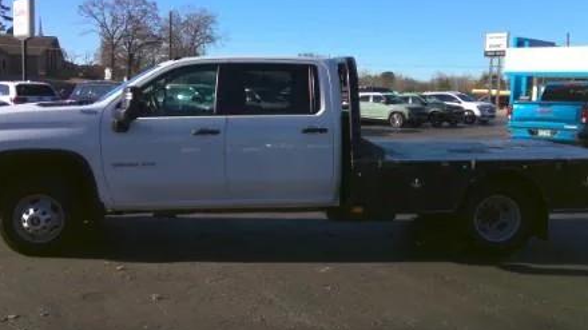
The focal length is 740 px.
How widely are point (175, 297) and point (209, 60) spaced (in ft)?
7.79

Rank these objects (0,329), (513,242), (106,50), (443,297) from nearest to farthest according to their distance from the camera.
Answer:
(0,329) → (443,297) → (513,242) → (106,50)

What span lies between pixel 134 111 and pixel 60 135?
72 centimetres

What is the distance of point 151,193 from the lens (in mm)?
7041

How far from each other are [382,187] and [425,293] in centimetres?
126

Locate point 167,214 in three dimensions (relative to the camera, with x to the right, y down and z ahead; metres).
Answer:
(-1.23, 0.48, 7.19)

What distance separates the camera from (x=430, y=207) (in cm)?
731

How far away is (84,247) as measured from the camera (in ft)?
24.9

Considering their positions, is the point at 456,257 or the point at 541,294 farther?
the point at 456,257

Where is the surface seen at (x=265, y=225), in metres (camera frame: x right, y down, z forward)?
(-0.35, 0.74, 9.08)

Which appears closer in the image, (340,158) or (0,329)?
(0,329)

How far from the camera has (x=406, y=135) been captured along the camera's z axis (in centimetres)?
2703

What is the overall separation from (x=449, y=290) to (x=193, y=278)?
224cm

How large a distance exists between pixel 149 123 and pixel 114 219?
263cm

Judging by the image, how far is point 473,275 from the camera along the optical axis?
689 cm

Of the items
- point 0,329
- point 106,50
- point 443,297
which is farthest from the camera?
point 106,50

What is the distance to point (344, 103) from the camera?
722cm

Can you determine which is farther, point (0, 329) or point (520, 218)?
point (520, 218)

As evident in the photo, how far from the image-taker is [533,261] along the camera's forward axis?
7.50 metres

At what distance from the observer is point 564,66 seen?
2162 inches

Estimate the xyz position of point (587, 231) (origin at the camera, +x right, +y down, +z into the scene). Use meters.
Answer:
(3.56, 0.81, 9.09)

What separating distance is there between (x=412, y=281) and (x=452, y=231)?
6.58 ft

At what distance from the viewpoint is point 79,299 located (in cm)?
588
